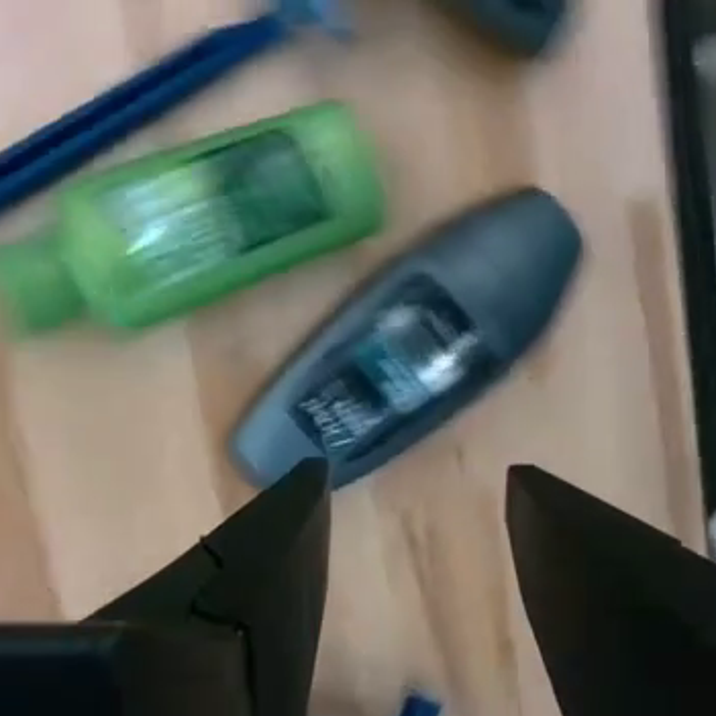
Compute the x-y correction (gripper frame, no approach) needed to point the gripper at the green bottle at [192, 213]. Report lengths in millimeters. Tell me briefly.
Go 50 millimeters left and 38 millimeters up.
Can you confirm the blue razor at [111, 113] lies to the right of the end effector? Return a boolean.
False
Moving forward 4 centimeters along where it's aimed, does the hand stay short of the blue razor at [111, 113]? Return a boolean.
True
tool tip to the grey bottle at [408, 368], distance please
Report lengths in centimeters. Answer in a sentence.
The Euclidean distance from the gripper fingertips to the grey bottle at [408, 368] is 6 centimeters.
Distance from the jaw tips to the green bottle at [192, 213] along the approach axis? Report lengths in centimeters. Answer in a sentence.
The forward distance from the fingertips along the gripper's pointing direction to the green bottle at [192, 213] is 6 centimeters.
